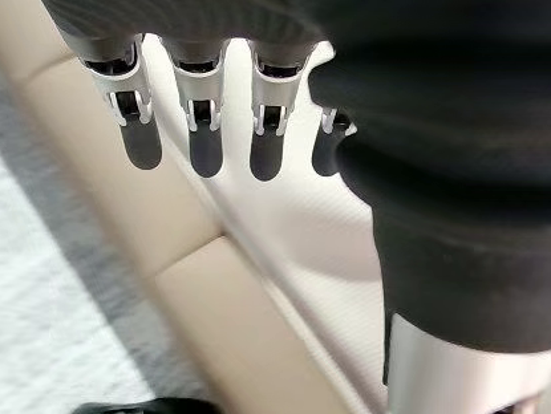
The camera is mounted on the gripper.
Depth of the surface at column 149, row 228 from the viewer? Roughly is fine. Reply in plain English.

The surface at column 149, row 228 has a depth from the camera of 36 centimetres.

Depth of the surface at column 236, row 296 from the viewer? Roughly is fine. Reply in plain English.

The surface at column 236, row 296 has a depth from the camera of 35 centimetres.

Depth of the surface at column 527, row 296 from the viewer? Roughly is fine. Reply in plain English.

The surface at column 527, row 296 has a depth from the camera of 6 centimetres.

Depth of the surface at column 191, row 287 from the viewer? Roughly is fine. Reply in plain English.

The surface at column 191, row 287 has a depth from the camera of 35 centimetres.

Depth of the surface at column 343, row 388 from the viewer? Roughly is fine. Reply in plain English.

The surface at column 343, row 388 has a depth from the camera of 33 centimetres.

Depth of the surface at column 311, row 212 from the viewer? Roughly is fine. Reply in plain English.

The surface at column 311, row 212 has a depth from the camera of 29 centimetres.

Camera distance of the surface at column 470, row 388? Roughly is fine. Reply in plain English.

In this image, the depth of the surface at column 470, row 388 is roughly 7 centimetres.

I'm wondering how far the surface at column 527, row 296 is from the surface at column 311, row 212. Roughly is fine. Reply in plain English.

The surface at column 527, row 296 lies at a distance from the surface at column 311, row 212 of about 23 centimetres.

